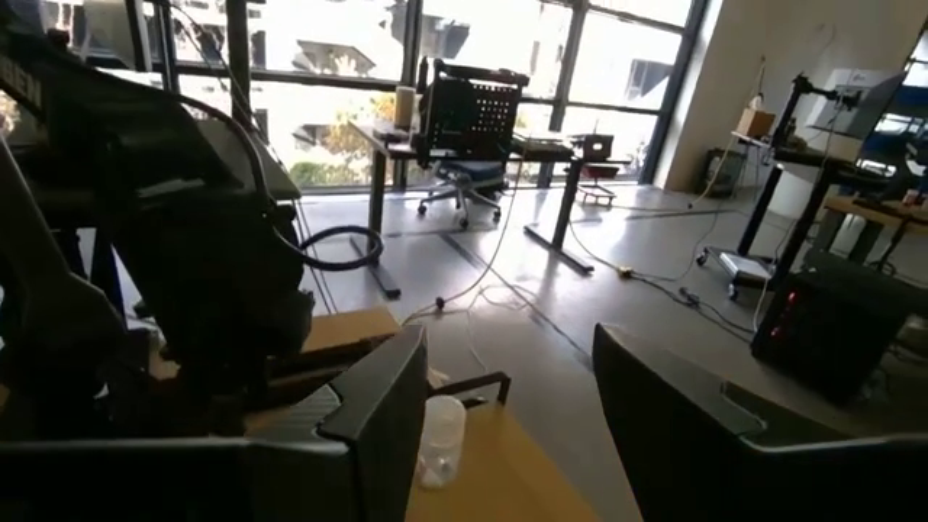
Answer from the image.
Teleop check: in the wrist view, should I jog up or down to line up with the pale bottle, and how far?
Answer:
177mm down
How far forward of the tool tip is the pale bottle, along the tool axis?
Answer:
169mm
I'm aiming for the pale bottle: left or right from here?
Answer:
Left
